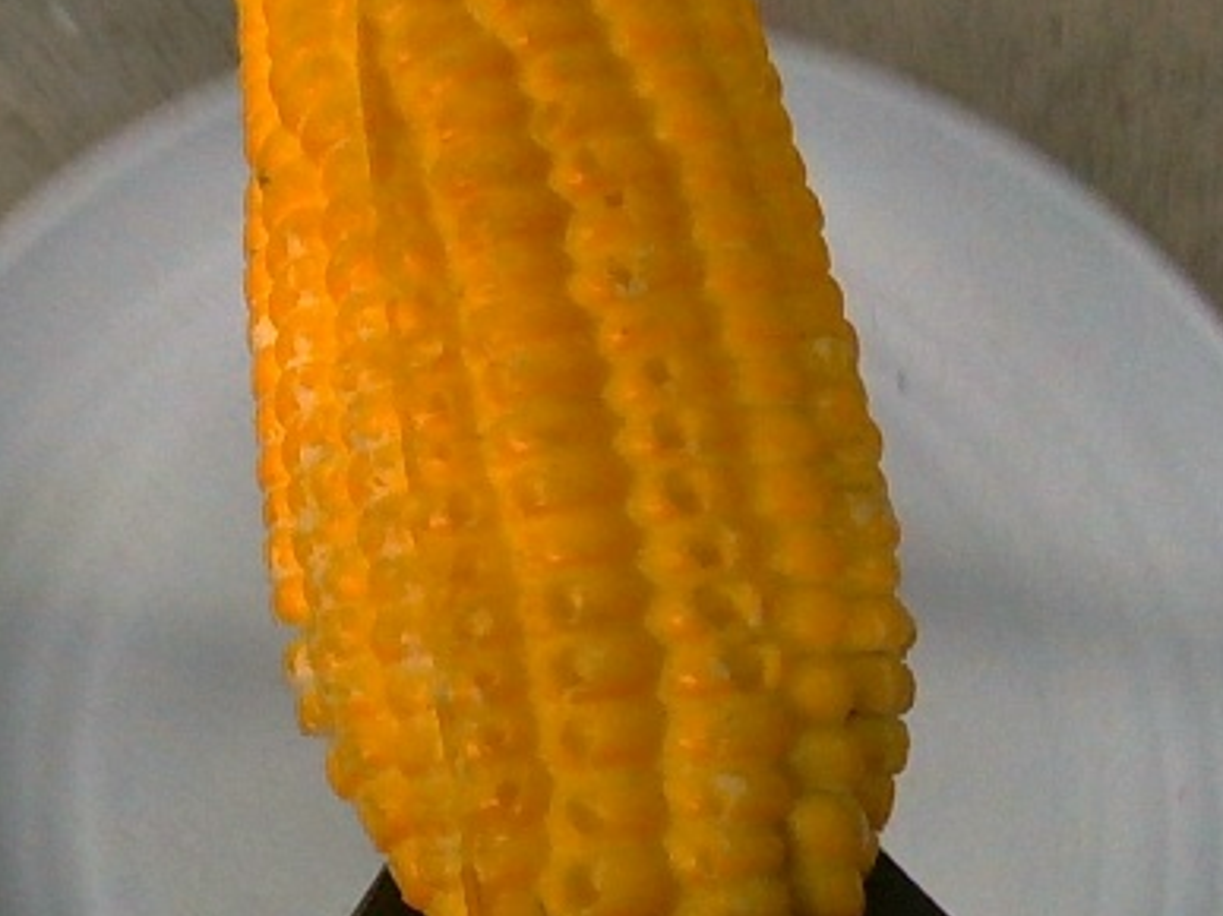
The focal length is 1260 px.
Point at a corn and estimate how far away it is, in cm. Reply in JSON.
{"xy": [579, 519], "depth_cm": 7.8}
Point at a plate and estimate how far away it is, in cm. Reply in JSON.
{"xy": [39, 860], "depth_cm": 17.3}
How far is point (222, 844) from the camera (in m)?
0.177
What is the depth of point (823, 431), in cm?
8.5
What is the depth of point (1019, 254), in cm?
18.9
